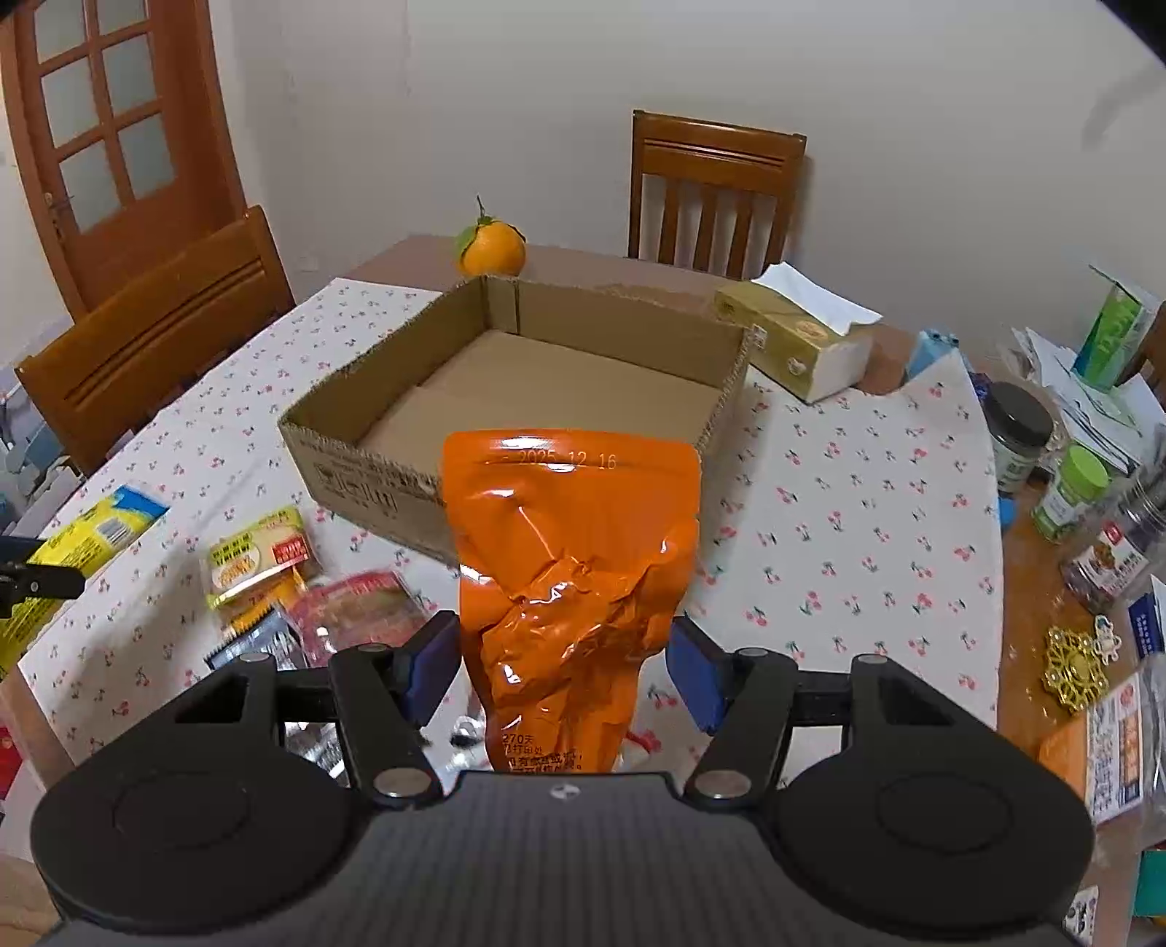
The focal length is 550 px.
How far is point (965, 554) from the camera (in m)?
0.32
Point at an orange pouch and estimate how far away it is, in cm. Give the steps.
Location: (572, 575)
Endpoints: (459, 599), (678, 603)
Apparent size = sqrt((678 - 459)^2 + (603 - 599)^2) = 219 px
Real size: about 5.5 cm
Distance = focal length * real size / apparent size = 550 * 5.5 / 219 = 13.8 cm
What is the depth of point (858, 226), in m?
0.98
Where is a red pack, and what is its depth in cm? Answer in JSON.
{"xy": [358, 605], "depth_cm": 27.8}
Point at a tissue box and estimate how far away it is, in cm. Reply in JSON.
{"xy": [797, 339], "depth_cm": 41.9}
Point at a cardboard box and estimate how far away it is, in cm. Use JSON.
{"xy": [554, 379], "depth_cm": 45.2}
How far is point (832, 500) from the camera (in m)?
0.37
